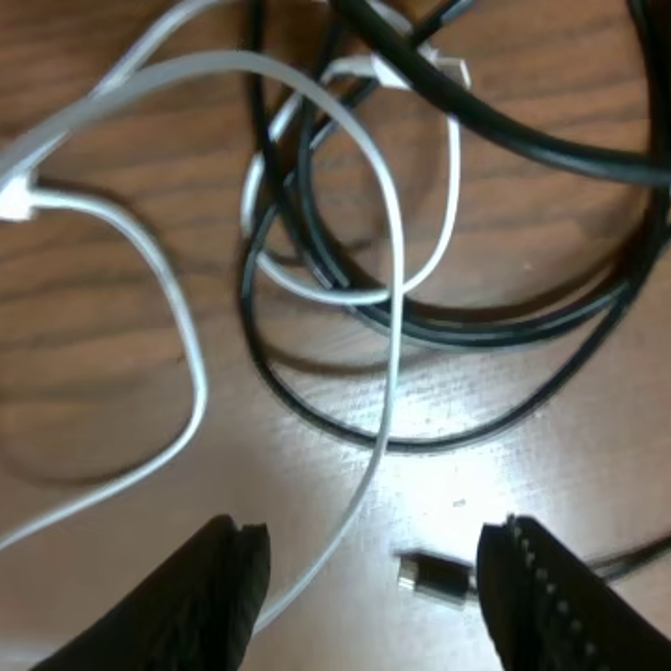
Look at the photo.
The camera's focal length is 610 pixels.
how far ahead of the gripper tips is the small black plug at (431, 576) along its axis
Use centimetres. Around 9.6 centimetres.
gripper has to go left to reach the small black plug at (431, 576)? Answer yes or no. No.
